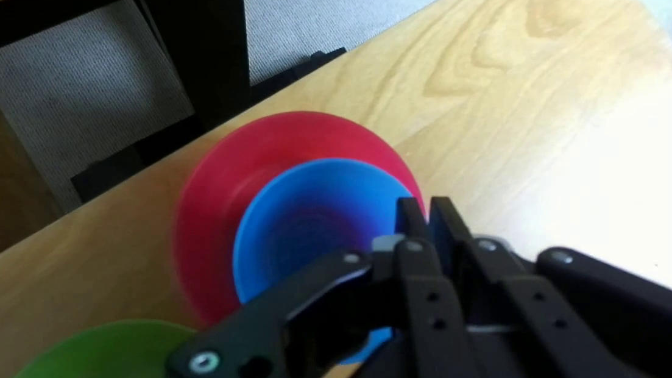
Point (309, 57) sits 1116mm from the camera.
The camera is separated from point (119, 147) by 997mm.
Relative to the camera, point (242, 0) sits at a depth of 493mm.
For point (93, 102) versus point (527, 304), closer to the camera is point (527, 304).
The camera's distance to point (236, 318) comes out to 97mm.
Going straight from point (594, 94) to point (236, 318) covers 294mm.
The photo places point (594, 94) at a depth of 297mm.
